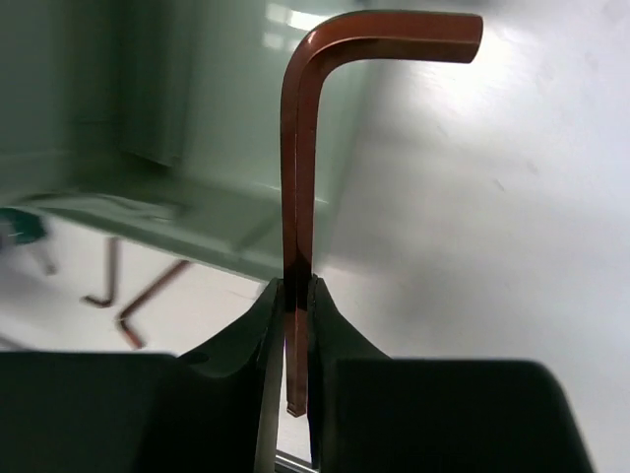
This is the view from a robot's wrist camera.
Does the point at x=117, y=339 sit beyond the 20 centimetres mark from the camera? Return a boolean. True
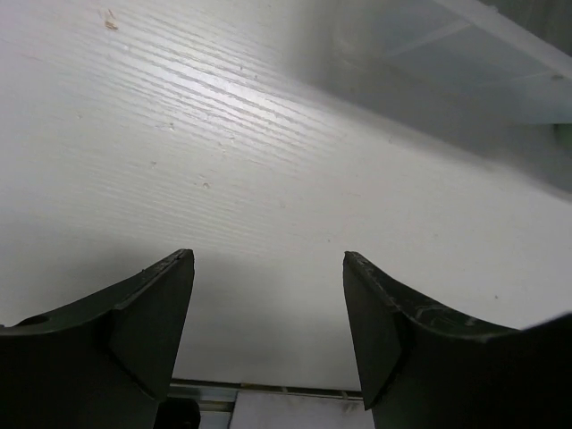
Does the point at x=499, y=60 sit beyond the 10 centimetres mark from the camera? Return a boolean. True
